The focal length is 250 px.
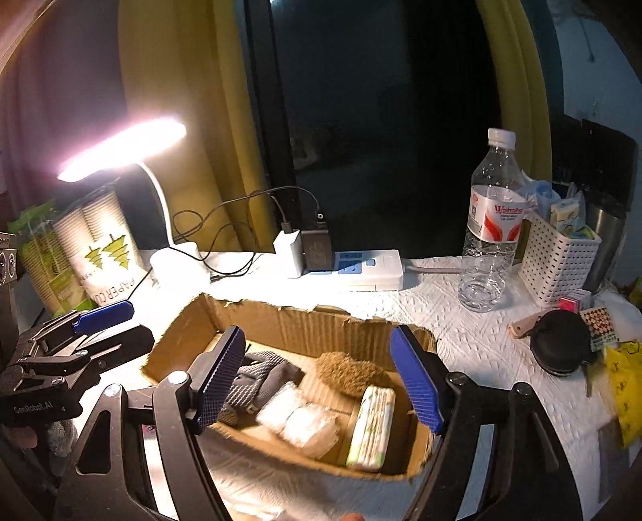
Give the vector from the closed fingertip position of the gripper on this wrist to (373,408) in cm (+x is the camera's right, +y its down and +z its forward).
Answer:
(4.0, 7.1, 2.5)

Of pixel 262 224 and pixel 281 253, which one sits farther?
pixel 262 224

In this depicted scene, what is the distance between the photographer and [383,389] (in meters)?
0.168

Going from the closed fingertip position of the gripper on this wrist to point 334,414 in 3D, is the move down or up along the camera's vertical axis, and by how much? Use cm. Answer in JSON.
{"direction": "down", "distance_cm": 10.8}

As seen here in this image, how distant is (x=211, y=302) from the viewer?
273 millimetres

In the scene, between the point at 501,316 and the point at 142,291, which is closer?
the point at 501,316

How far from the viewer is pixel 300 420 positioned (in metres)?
0.166

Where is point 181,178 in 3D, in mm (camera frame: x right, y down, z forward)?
(-290, -175, 445)

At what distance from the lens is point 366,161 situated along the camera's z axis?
2.242 ft

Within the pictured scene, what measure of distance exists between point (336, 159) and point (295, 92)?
0.237m

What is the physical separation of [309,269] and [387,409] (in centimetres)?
23.4

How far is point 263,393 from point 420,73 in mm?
838

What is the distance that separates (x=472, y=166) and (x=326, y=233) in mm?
656

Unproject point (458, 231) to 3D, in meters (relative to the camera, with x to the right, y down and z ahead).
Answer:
(0.503, -0.106, 0.778)

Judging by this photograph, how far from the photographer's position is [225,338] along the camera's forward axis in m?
0.101

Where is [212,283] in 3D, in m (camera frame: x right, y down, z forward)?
(-0.185, 0.038, 0.404)

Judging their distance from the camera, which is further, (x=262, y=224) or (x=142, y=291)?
(x=262, y=224)

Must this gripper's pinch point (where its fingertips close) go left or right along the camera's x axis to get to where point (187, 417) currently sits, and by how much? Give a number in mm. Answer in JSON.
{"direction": "left", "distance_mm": 41}

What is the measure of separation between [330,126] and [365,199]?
25.3 centimetres

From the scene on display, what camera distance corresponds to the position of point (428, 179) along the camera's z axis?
691 millimetres

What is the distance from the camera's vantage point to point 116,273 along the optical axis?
0.326 metres

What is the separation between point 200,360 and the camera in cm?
8.4

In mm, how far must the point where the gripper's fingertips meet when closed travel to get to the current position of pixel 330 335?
106

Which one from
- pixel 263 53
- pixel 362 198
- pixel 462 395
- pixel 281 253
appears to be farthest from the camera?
pixel 362 198

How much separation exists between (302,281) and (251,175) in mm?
289

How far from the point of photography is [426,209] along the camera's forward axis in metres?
0.744

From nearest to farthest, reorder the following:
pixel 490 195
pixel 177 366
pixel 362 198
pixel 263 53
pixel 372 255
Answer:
pixel 490 195 → pixel 177 366 → pixel 372 255 → pixel 263 53 → pixel 362 198
